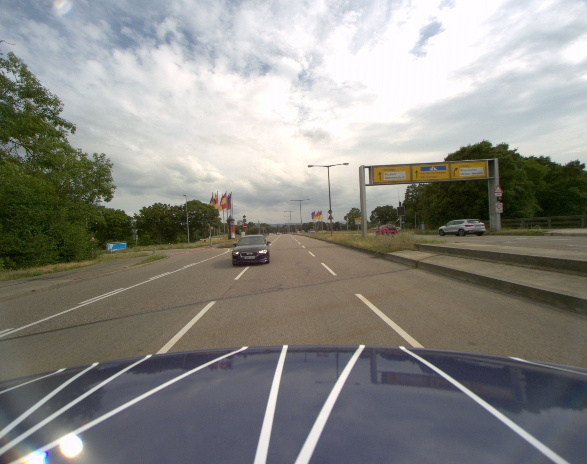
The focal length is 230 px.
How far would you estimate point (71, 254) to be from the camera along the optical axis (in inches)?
558

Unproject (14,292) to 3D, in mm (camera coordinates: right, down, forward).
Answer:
(-9539, 2078, 7407)

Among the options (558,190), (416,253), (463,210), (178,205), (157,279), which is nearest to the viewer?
(157,279)

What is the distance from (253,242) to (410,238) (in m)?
9.18

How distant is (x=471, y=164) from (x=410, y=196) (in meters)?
37.4

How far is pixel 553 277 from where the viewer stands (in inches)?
217

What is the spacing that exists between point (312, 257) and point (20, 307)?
482 inches

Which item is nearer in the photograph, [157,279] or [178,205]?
[157,279]

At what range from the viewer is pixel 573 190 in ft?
114

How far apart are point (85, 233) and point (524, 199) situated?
51.4 metres

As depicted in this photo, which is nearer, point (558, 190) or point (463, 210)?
point (463, 210)

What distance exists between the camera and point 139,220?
5487cm

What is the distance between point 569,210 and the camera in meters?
35.9

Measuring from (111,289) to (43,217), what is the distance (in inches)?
365

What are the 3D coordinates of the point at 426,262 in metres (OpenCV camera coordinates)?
(5.24, 1.21, 9.21)

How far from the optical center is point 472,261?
25.5 feet

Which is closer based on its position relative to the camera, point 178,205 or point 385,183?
point 385,183

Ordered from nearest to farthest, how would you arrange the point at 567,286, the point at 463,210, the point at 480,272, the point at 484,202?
1. the point at 567,286
2. the point at 480,272
3. the point at 484,202
4. the point at 463,210

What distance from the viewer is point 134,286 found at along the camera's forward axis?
26.1 feet

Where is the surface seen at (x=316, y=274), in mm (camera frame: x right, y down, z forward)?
(885, 1701, 9185)

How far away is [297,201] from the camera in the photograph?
66.6 meters

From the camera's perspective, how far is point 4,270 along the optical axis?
1048 cm

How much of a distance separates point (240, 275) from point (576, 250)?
548 inches
